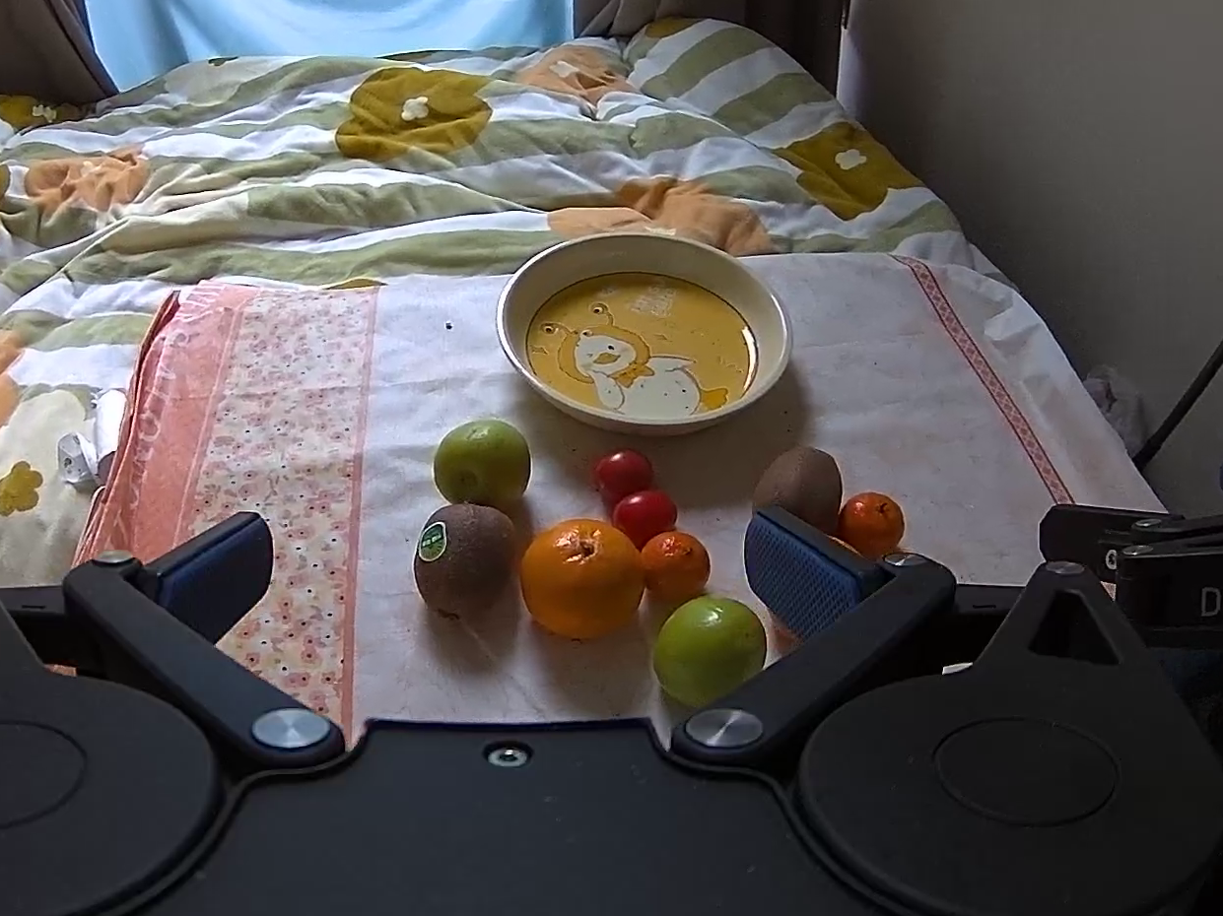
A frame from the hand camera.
Prompt: Teleop here, how wide is the large orange at pixel x=581, y=580 so I can set the jaws in millimeters?
Response: Around 59 mm

Prompt: From the camera's point of view, which is nearer: the bowl or the green sticker?
Response: The green sticker

